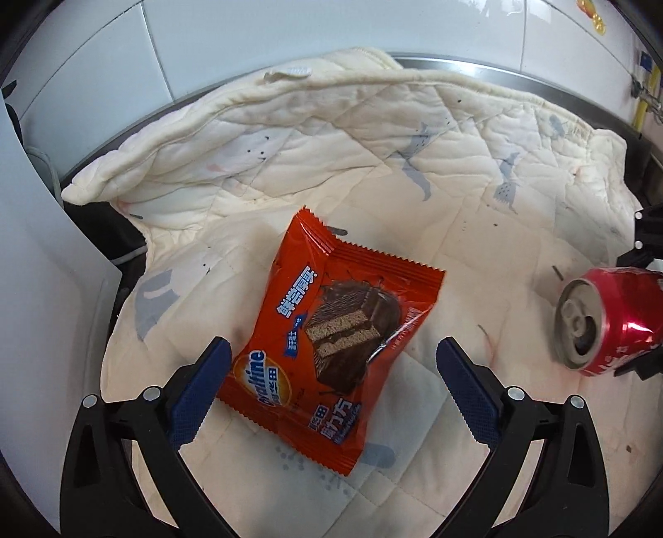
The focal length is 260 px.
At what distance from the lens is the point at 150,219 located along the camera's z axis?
0.538 feet

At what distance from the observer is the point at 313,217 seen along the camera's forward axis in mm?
123

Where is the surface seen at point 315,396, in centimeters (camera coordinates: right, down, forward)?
(-0.8, 5.4, 9.7)

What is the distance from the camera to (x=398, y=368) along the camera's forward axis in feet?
0.42

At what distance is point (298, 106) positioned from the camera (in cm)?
11.6

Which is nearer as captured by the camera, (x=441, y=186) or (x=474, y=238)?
(x=474, y=238)

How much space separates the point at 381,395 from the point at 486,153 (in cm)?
22.2

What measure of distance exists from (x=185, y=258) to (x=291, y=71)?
0.13 meters

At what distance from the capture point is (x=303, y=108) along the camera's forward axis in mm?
118

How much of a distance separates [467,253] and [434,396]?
0.329 ft

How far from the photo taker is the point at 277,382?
9.6 centimetres

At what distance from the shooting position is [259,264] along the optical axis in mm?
149

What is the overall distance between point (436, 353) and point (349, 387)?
0.04 metres

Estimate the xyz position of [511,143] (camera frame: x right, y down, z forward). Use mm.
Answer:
(172, -121, 183)

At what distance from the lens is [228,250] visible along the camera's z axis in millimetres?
153

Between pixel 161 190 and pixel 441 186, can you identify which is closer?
pixel 161 190

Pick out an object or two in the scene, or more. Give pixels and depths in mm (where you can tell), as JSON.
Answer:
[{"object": "cream quilted cloth", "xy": [414, 174], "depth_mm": 192}, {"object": "orange snack wrapper", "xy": [327, 339], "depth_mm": 103}, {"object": "can", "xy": [605, 323]}]

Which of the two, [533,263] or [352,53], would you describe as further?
[533,263]
